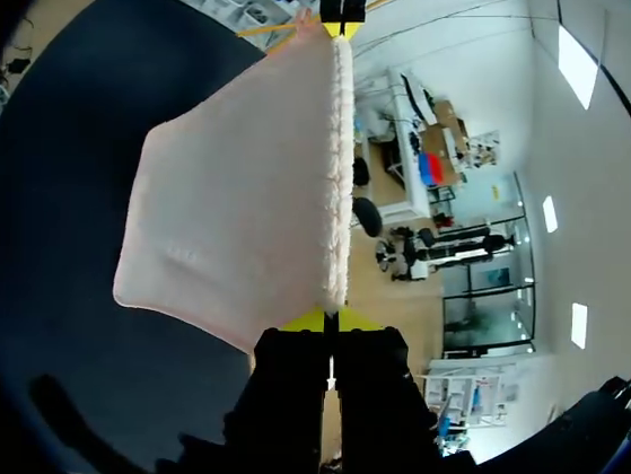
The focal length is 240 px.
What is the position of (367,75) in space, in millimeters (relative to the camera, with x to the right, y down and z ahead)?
(521, -1714, 2052)

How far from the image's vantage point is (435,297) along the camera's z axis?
3794 millimetres

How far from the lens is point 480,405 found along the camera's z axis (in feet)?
7.023

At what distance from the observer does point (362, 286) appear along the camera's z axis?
2148 mm

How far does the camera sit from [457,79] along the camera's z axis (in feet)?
6.111

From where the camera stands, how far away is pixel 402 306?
2.724 meters

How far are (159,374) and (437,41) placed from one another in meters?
2.795

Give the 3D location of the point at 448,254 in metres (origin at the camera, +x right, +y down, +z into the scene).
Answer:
(1.505, 0.214, 2.397)

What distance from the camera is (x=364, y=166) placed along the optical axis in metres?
1.958

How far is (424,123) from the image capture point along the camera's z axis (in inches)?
74.49

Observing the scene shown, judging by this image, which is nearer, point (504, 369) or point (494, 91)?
point (494, 91)

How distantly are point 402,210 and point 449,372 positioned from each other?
117.57 inches

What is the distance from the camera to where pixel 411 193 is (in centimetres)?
155.7

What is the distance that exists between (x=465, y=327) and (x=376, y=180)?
3.491 m

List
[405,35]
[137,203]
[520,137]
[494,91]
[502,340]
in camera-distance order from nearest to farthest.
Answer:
[137,203] < [405,35] < [494,91] < [520,137] < [502,340]

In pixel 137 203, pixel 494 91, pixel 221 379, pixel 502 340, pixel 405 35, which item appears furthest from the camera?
pixel 502 340

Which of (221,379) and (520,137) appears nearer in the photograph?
(221,379)

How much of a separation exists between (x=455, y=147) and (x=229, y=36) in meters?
2.661

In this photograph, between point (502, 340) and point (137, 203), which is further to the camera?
point (502, 340)

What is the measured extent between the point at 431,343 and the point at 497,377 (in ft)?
4.619

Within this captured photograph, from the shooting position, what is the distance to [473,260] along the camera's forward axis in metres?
2.244

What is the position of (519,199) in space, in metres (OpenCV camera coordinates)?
(4.058, -0.709, 3.402)

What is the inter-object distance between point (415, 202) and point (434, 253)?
123.1cm
